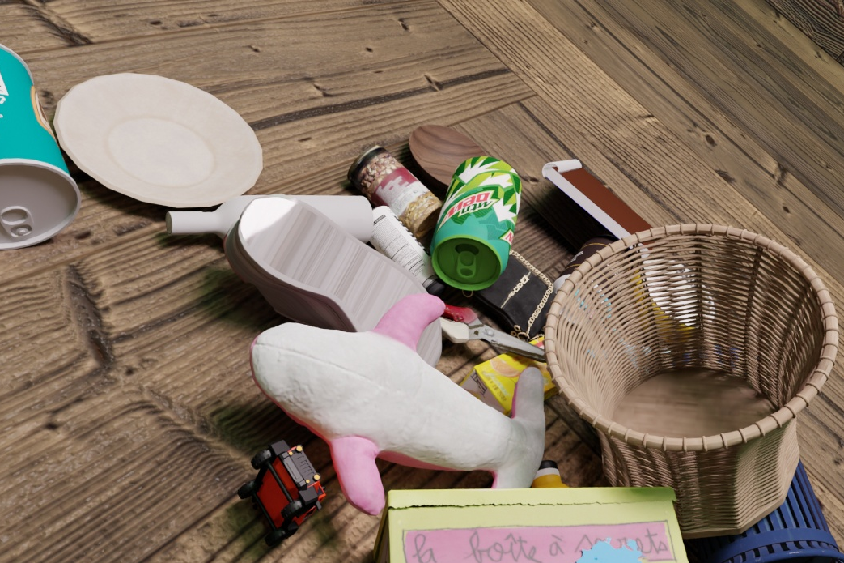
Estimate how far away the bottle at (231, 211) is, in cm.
73.4
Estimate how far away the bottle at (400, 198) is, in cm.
85.0
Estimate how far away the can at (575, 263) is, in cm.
91.5
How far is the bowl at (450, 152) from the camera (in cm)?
95.2
